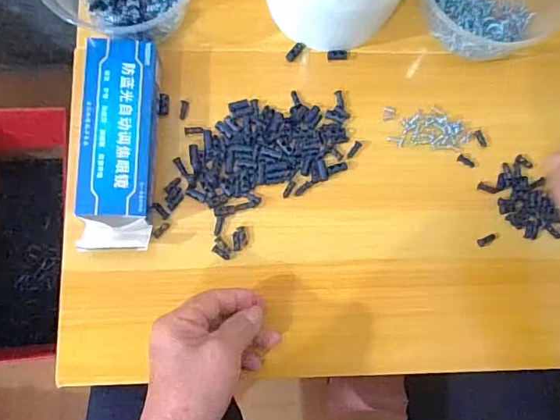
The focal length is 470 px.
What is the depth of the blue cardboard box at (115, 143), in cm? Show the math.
Edges: (119, 38), (109, 250)
Physical span ≈ 17.7 cm
Span in pixels = √((119 − 109)² + (250 − 38)²) = 212 px
Depth = focal length × physical span / span in pixels = 470 × 17.7 / 212 = 39.2 cm
